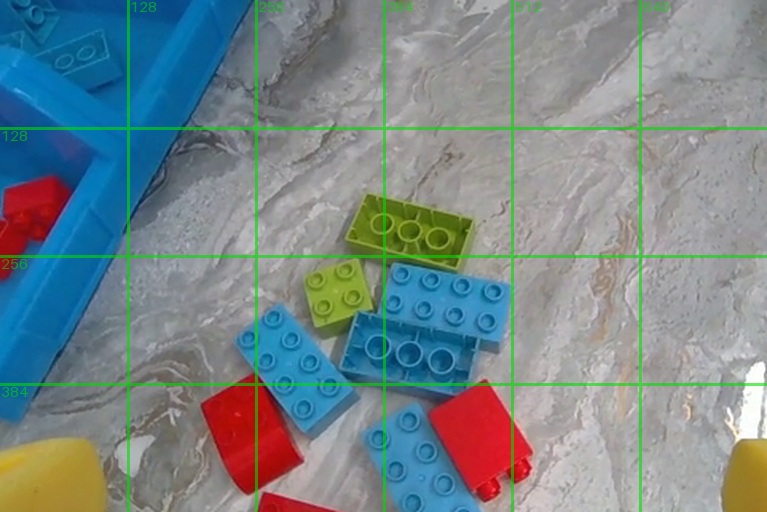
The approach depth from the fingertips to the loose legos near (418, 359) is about 18 centimeters.
